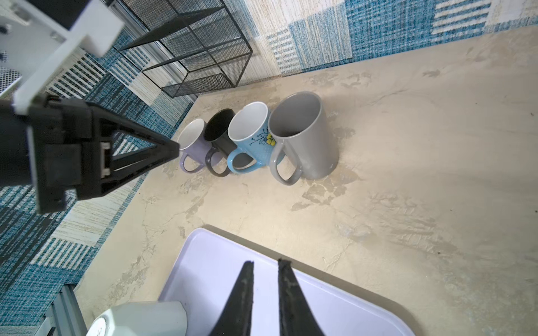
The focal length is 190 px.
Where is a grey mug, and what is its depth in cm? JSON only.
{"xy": [312, 144], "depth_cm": 25.6}
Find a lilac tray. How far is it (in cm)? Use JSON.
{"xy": [208, 265], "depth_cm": 34.4}
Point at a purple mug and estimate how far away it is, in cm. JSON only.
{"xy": [195, 147], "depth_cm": 43.0}
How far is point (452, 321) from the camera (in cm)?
18.0
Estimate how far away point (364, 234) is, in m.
0.250
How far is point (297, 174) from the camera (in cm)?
30.8
